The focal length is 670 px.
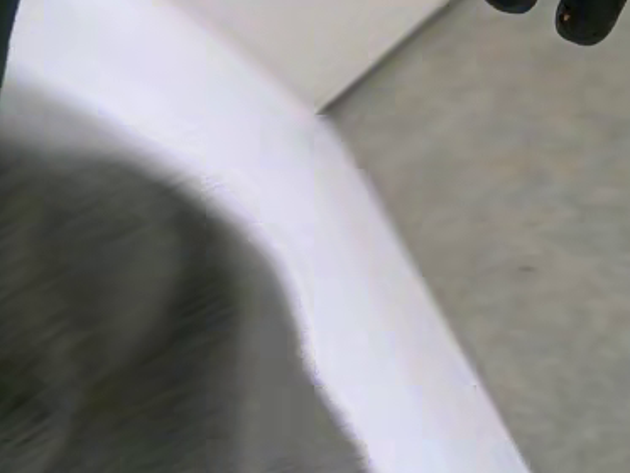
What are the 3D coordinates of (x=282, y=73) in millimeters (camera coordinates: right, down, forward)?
(-42, -211, 847)

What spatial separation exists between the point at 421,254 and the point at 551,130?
0.655ft

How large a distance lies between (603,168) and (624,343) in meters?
0.180

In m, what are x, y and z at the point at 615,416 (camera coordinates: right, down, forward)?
(0.271, 0.161, 0.611)

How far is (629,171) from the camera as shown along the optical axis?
66.6 cm

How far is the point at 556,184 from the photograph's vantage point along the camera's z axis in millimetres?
707

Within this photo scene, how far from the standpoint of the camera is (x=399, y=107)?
865 mm

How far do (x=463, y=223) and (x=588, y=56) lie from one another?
0.232 metres

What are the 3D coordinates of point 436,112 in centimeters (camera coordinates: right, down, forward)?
(15.2, -15.6, 82.6)

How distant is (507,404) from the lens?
2.196ft

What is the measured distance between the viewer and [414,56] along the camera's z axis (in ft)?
2.875

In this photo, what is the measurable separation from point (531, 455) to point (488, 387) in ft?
0.242

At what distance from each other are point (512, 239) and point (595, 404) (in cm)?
18.5

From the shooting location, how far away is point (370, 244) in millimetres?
730

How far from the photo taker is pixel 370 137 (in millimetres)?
878

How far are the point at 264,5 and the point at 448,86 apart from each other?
250 mm

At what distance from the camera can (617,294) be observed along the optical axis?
64.0cm

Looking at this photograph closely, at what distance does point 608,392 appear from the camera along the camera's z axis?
62.0 cm
